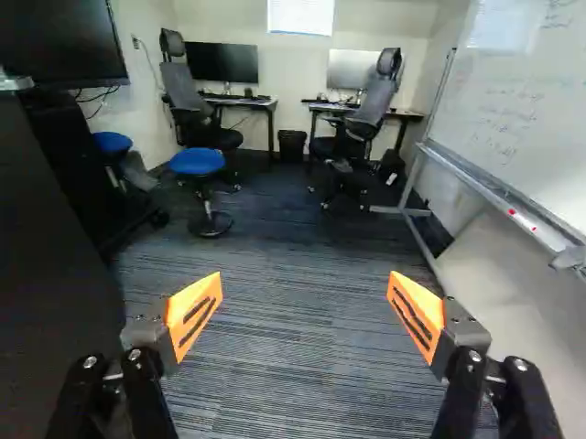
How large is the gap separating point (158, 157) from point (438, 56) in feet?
10.483

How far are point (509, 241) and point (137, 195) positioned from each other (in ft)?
8.722

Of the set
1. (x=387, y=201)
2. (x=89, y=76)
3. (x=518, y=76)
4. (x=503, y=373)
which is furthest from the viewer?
(x=387, y=201)

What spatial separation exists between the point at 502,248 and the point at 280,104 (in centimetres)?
283.5

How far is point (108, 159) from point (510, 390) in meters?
2.195

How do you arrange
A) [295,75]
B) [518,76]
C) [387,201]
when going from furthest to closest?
[295,75] → [387,201] → [518,76]

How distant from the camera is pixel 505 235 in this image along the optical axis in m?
1.026

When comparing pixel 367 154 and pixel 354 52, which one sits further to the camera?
pixel 354 52

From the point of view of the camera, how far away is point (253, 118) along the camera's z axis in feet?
9.991

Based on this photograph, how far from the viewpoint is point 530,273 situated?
0.882m

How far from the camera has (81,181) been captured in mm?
1181

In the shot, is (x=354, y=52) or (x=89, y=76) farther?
(x=354, y=52)

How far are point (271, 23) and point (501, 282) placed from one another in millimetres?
3175

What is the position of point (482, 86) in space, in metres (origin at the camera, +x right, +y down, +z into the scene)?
(0.906, -0.714, 1.063)

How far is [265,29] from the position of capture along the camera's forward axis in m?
2.452

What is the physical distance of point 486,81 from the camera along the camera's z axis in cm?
103.6

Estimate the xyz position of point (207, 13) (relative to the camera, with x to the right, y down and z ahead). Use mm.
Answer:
(-1054, -2443, 2407)

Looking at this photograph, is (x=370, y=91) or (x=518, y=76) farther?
(x=370, y=91)

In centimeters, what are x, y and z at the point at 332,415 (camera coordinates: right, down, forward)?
(12.1, 70.8, 81.8)

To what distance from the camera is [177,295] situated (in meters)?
0.142

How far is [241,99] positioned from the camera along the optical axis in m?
2.637

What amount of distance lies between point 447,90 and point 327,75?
1.612 metres

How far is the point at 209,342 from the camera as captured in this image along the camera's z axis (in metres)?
1.009
